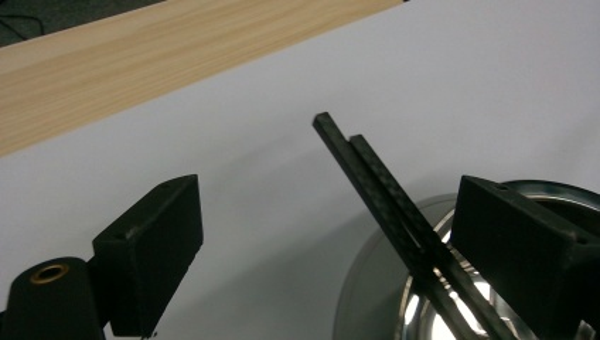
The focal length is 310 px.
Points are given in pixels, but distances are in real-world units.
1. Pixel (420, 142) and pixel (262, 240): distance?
110 mm
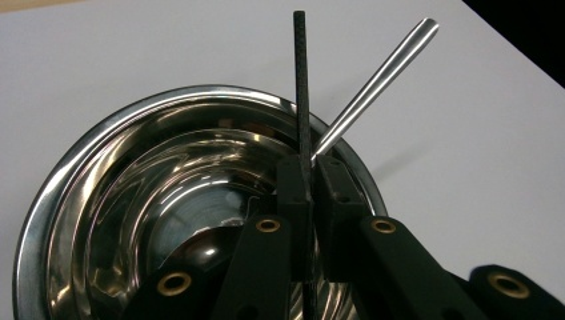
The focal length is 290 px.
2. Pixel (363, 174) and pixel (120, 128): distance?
109 mm
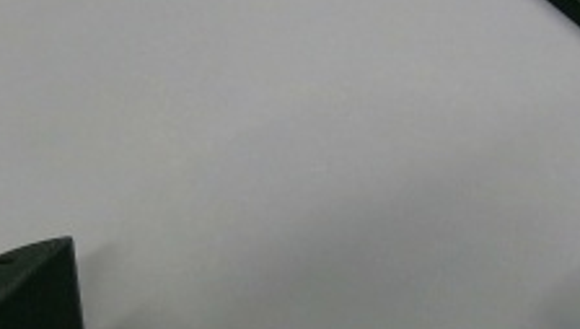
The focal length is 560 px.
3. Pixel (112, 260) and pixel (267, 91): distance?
49 mm
